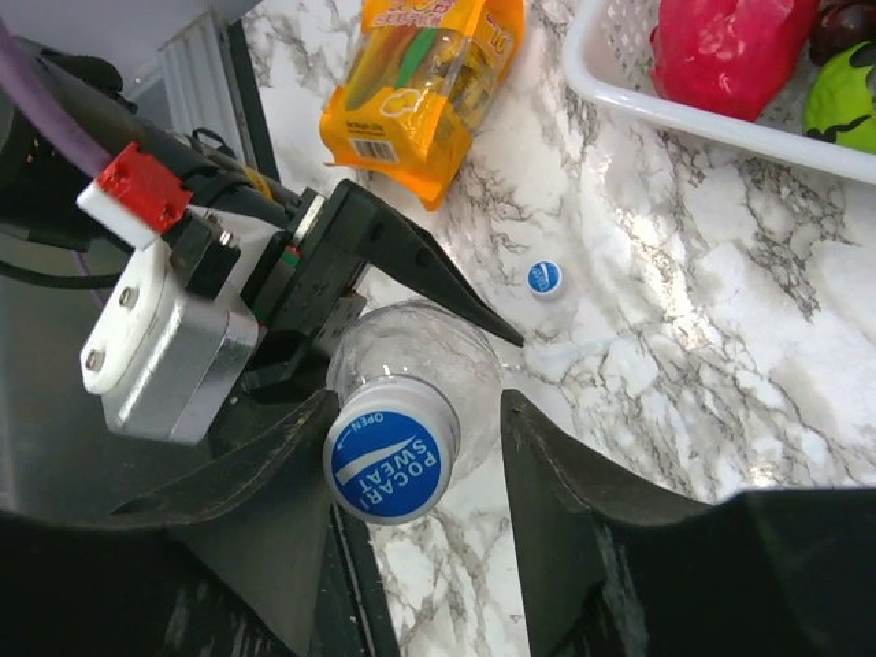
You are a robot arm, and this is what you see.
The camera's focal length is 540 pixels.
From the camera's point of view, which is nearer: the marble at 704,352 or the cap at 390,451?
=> cap
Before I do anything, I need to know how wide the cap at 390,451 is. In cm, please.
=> 3
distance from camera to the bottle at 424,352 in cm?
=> 16
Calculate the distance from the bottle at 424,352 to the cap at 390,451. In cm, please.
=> 5
